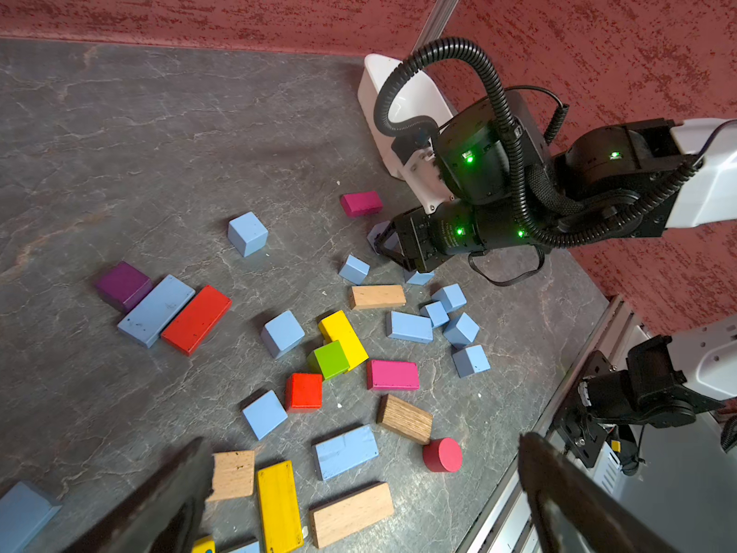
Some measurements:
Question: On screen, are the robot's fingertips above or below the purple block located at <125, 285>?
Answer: Below.

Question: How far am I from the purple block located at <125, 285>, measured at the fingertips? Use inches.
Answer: 10.8 inches.

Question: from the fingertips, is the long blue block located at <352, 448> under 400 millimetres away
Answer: Yes.

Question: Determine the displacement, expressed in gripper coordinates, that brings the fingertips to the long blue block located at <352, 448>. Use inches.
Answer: Left: 0.5 inches / down: 7.4 inches / forward: 5.3 inches.

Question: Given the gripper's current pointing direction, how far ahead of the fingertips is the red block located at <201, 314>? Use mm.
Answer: 187 millimetres.

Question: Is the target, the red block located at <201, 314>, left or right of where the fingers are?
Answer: Left.

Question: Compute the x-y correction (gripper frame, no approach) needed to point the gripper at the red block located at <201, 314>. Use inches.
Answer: Left: 6.2 inches / down: 3.1 inches.

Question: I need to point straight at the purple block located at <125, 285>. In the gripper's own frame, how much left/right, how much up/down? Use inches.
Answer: Left: 8.2 inches / down: 1.6 inches.

